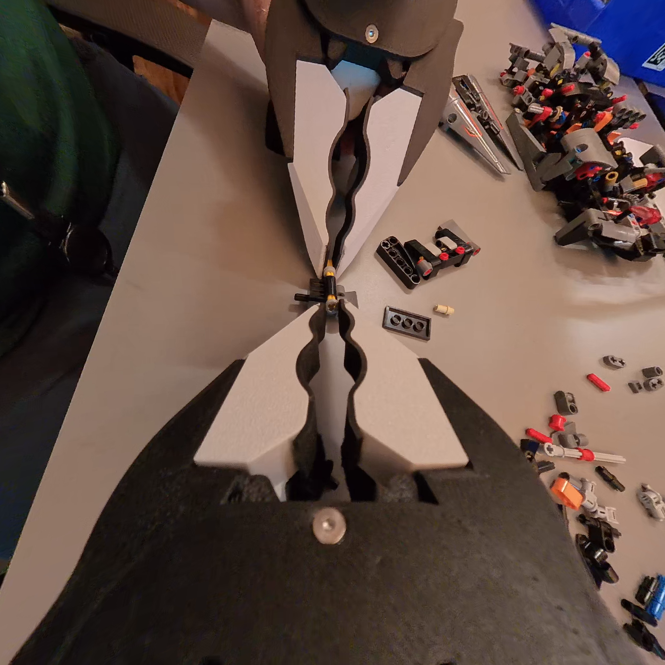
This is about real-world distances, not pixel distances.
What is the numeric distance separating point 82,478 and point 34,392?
0.442ft

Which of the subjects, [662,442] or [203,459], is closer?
[203,459]

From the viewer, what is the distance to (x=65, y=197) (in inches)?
6.85

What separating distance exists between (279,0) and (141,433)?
200 mm

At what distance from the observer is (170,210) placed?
17.6cm

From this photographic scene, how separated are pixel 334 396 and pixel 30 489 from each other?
0.234 metres

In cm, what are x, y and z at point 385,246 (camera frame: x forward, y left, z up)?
(19.8, -3.8, 6.1)

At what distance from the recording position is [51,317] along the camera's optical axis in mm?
207

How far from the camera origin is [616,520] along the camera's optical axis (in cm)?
16.6

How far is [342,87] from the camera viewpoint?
0.482 ft

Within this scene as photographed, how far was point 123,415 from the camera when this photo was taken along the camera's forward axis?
0.132 meters

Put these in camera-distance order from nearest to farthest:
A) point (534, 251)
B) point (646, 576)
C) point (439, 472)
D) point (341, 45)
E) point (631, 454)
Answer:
point (439, 472)
point (341, 45)
point (646, 576)
point (631, 454)
point (534, 251)

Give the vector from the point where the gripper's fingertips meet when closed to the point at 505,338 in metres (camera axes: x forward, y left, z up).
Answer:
(0.046, -0.122, -0.019)

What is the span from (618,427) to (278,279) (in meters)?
0.251

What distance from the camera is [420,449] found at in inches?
2.62

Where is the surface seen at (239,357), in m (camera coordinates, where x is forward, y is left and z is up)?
(0.153, 0.051, -0.014)

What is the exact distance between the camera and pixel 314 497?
0.136 metres

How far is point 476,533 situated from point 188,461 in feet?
0.197

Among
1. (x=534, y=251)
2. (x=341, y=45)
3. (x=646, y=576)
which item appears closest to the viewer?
(x=341, y=45)

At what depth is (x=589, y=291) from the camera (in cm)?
23.5

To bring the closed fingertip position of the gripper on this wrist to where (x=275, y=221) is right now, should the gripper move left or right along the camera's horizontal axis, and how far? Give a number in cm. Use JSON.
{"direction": "left", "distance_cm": 3.9}

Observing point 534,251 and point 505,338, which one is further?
point 534,251

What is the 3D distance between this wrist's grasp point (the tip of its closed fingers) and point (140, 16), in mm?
434

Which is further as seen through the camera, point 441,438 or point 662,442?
point 662,442

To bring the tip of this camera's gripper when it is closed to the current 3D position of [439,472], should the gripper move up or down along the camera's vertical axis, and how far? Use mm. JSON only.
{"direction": "down", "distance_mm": 46}

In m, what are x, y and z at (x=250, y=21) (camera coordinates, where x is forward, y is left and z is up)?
(0.156, 0.046, 0.174)

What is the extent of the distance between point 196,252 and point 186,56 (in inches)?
12.27
